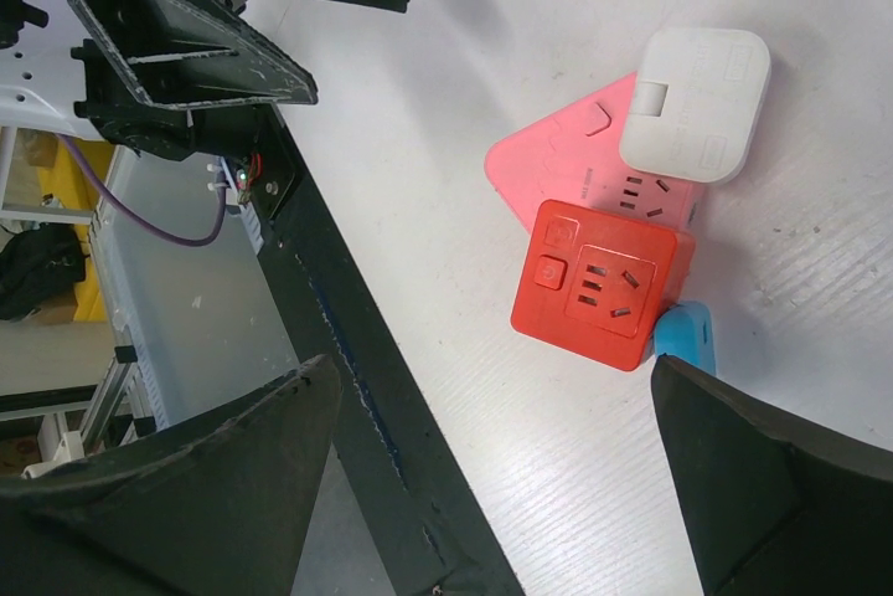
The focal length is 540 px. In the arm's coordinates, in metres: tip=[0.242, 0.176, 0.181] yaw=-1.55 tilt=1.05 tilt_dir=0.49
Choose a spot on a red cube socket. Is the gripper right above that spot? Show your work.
Red cube socket: pixel (608, 261)
Spot straight below the gripper: (624, 347)
Error right in the picture: about -0.005 m
Error up in the picture: about 0.034 m
Picture right, in the arm's axes = (cos(yaw), sin(yaw)) = (cos(-1.55), sin(-1.55)) = (0.021, -1.000)
Picture up, in the arm's axes = (-sin(yaw), cos(yaw)) = (1.000, 0.021)
Move = error right * picture right + error up * picture up = -0.005 * (0.021, -1.000) + 0.034 * (1.000, 0.021) = (0.034, 0.006) m
New position = tip + move = (0.242, 0.176) + (0.034, 0.006) = (0.276, 0.182) m
Length of the move = sqrt(0.034^2 + 0.006^2) = 0.035 m
Lined up (within 0.02 m)? 0.035 >= 0.02, so no
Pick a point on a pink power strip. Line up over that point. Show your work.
Pink power strip: pixel (557, 162)
Spot straight below the gripper: (624, 347)
Error right in the picture: about -0.057 m
Error up in the picture: about 0.092 m
Picture right, in the arm's axes = (cos(yaw), sin(yaw)) = (cos(-1.55), sin(-1.55)) = (0.021, -1.000)
Picture up, in the arm's axes = (-sin(yaw), cos(yaw)) = (1.000, 0.021)
Move = error right * picture right + error up * picture up = -0.057 * (0.021, -1.000) + 0.092 * (1.000, 0.021) = (0.091, 0.059) m
New position = tip + move = (0.242, 0.176) + (0.091, 0.059) = (0.333, 0.235) m
Length of the move = sqrt(0.091^2 + 0.059^2) = 0.108 m
Lined up to begin with (within 0.02 m)? 0.108 >= 0.02, so no
